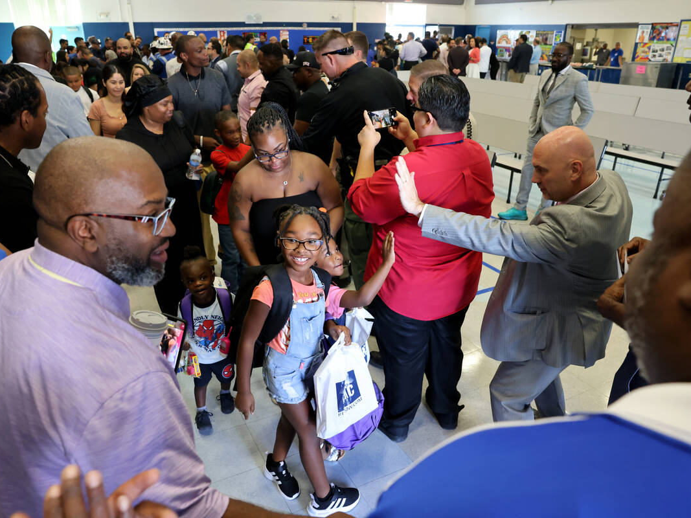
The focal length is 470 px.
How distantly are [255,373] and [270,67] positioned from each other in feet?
10.8

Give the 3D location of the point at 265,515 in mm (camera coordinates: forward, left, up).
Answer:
(1132, 193, -619)

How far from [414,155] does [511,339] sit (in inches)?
38.9

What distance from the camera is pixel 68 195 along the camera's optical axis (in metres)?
1.13

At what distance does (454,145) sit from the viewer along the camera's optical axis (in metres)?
2.29

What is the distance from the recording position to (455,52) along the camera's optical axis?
11.8 meters

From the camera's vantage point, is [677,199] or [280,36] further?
[280,36]

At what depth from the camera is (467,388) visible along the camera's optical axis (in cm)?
323

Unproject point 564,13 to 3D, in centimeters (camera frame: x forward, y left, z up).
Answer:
(1835, -850, 955)

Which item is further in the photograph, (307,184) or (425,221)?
(307,184)

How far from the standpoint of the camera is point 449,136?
2268 mm

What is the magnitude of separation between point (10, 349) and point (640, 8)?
66.4 feet

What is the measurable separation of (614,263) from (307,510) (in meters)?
1.86

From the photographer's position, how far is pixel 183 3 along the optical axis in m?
18.3

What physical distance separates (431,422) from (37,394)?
2.45 meters

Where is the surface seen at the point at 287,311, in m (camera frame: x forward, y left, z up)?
(2.08, 0.26, -0.23)

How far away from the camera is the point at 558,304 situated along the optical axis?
210cm

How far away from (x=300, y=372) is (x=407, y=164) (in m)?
1.11

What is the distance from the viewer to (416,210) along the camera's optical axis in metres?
2.11

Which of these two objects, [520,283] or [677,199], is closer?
[677,199]

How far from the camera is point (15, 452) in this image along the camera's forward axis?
94cm

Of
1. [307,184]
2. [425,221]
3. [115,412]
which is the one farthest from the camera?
[307,184]

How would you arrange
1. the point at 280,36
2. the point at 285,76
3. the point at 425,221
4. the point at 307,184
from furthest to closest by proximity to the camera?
the point at 280,36
the point at 285,76
the point at 307,184
the point at 425,221
